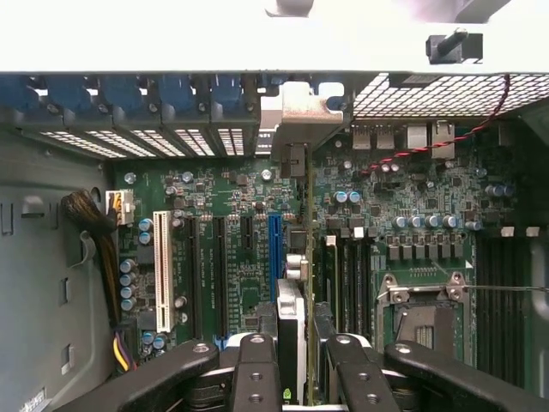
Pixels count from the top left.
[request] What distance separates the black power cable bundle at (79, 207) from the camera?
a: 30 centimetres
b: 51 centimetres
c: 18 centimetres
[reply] c
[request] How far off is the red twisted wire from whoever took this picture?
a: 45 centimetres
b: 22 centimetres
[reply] b
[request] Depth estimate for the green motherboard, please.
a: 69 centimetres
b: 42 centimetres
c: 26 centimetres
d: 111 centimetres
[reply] c
